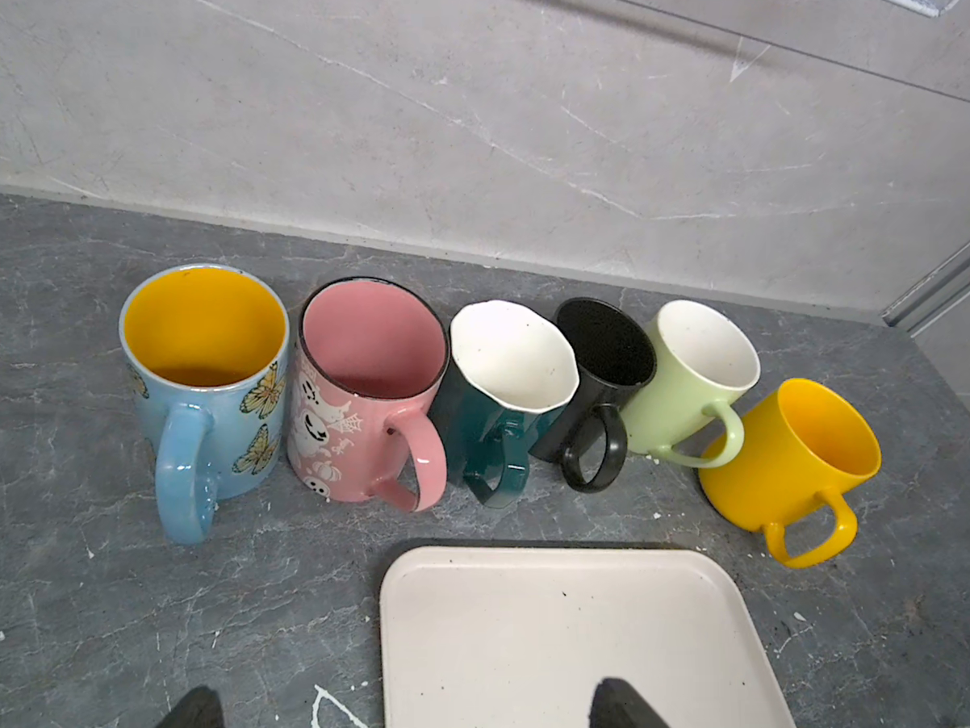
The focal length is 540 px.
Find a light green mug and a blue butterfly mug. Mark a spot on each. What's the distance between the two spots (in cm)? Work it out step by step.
Light green mug: at (691, 401), depth ≈ 39.3 cm
Blue butterfly mug: at (202, 320), depth ≈ 32.5 cm
Offset across the image ≈ 33.2 cm
Depth offset = 39.3 - 32.5 = 6.8 cm
Total distance = √(offset across the image² + depth offset²) = √(33.2² + 6.8²) = 33.9 cm
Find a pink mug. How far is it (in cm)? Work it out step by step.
Pixel: (374, 337)
Edge pixels: (363, 500), (378, 279)
Apparent span = √((378 - 363)² + (500 - 279)²) = 222 px
True span ≈ 13.2 cm
Depth = focal length · true span / apparent span = 540 · 13.2 / 222 = 32.1 cm
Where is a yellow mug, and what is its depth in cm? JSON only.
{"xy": [809, 454], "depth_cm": 37.3}
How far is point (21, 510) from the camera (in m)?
0.32
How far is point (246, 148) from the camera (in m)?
0.48
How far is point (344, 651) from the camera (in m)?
0.32
